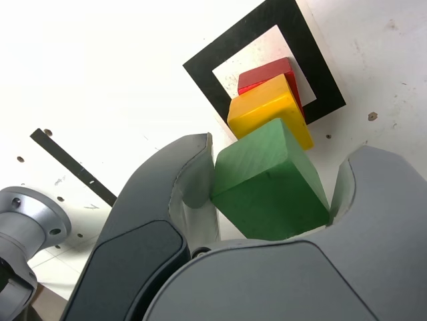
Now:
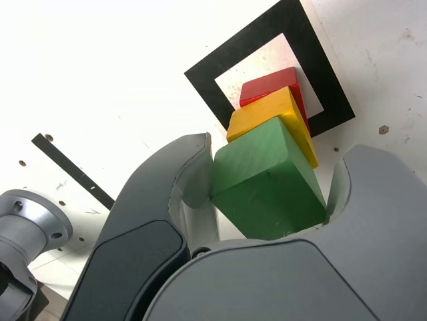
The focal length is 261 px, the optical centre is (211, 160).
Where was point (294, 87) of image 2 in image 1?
[290, 76]
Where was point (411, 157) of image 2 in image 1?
[399, 142]
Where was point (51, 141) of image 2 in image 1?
[50, 136]
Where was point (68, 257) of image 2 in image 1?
[66, 254]
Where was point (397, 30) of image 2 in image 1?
[382, 21]
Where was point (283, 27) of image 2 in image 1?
[277, 18]
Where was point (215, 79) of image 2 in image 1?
[213, 71]
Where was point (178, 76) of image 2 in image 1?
[176, 69]
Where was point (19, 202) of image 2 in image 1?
[17, 198]
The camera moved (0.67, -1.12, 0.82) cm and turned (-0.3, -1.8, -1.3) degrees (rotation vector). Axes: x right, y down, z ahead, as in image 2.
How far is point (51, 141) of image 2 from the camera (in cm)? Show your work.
Match in image 1: (50, 136)
Lens distortion: small
With the camera's turn undone = (50, 136) rotated by (0.3, 1.8, 1.3) degrees = (62, 132)
Shift in x = 62 - 51 = 11 px
Pixels from centre = 62 - 211 = -149 px
Depth = (focal length * move right - pixels from centre * move ahead) / shift = (261 * 0.67 - (-149) * 0.82) / 11 = (174.87 - (-122.18)) / 11 = 297.05 / 11 = 27.0 cm
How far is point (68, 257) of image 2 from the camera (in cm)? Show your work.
Match in image 1: (66, 254)
Lens distortion: small
With the camera's turn undone = (66, 254) rotated by (0.3, 1.8, 1.3) degrees = (75, 248)
Shift in y = 248 - 257 = -9 px, too small to triangulate
Estimated depth ~ 40.6 cm
